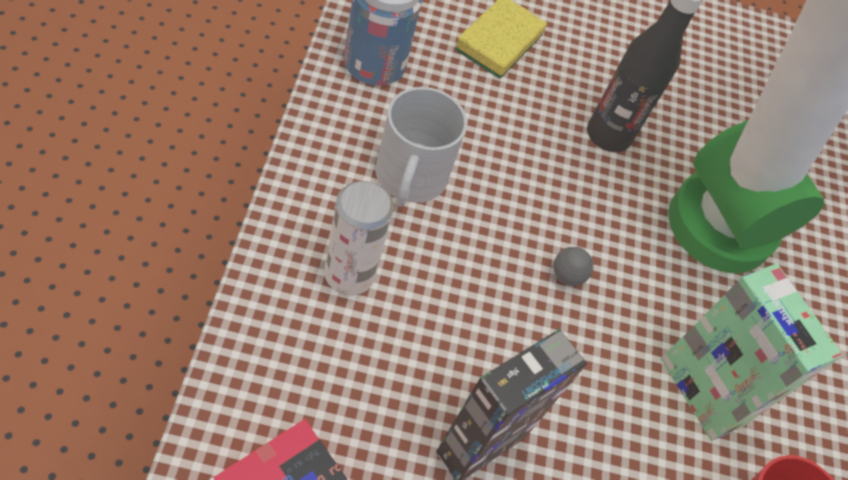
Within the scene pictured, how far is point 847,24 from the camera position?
676 mm

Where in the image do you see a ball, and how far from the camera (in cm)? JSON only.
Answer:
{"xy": [573, 266], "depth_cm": 90.6}

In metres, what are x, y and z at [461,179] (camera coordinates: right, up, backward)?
(0.043, 0.069, -0.989)

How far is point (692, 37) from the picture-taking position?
1.19 metres

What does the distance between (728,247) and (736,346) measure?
19.6 cm

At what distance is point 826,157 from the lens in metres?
1.12

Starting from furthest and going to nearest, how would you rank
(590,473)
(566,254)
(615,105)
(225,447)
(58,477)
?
(58,477) > (615,105) > (566,254) > (590,473) > (225,447)

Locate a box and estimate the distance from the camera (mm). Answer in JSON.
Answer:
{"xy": [509, 404], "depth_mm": 655}

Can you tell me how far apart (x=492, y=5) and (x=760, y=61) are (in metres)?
0.39

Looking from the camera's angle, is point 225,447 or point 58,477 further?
point 58,477

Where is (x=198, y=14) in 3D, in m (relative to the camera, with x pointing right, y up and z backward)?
(-0.514, 0.514, -1.965)

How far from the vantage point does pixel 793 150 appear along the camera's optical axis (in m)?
0.82

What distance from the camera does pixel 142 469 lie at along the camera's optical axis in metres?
1.41

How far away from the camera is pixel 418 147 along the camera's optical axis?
878mm

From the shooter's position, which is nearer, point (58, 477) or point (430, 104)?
point (430, 104)

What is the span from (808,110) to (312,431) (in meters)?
0.52

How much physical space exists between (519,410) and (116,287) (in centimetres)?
111.1

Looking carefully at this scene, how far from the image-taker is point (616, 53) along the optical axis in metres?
1.15

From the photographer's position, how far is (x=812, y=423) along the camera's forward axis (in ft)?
2.96
